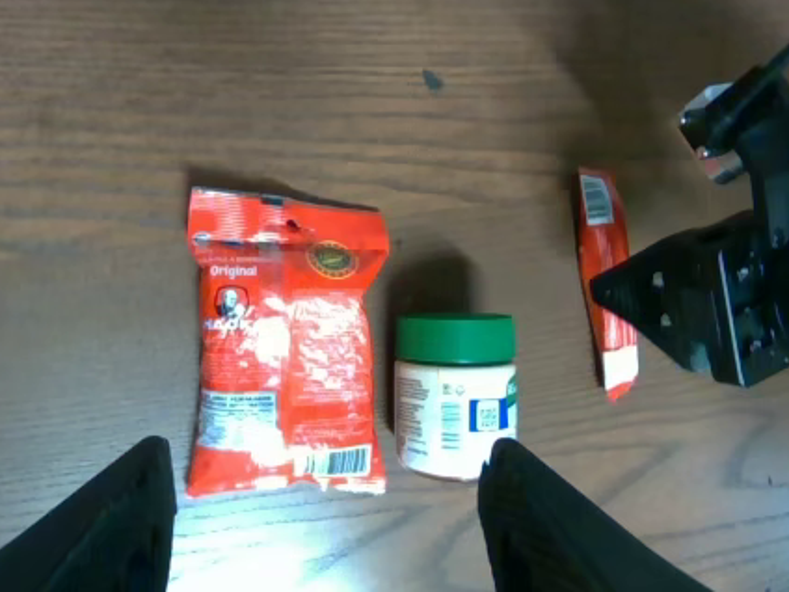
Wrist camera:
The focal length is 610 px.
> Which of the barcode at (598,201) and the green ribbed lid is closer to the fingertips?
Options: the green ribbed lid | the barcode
the green ribbed lid
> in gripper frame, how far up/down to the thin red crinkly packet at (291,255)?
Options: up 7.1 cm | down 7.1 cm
down 7.1 cm
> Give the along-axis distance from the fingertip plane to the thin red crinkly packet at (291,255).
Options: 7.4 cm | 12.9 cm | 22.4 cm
22.4 cm
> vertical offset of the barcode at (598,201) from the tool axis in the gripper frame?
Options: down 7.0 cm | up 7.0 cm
down 7.0 cm
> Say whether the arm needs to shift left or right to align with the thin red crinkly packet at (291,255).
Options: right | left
left
